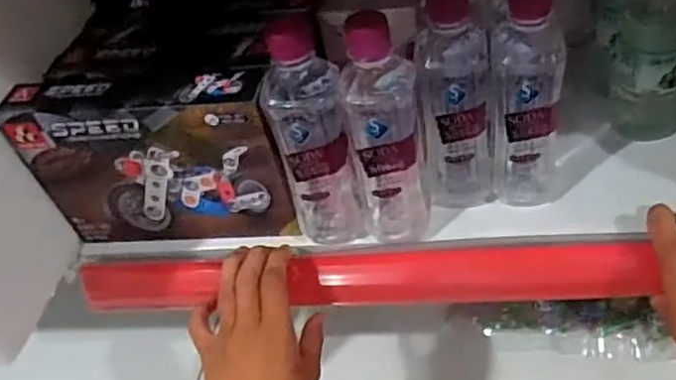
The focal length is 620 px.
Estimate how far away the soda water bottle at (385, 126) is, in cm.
48.3
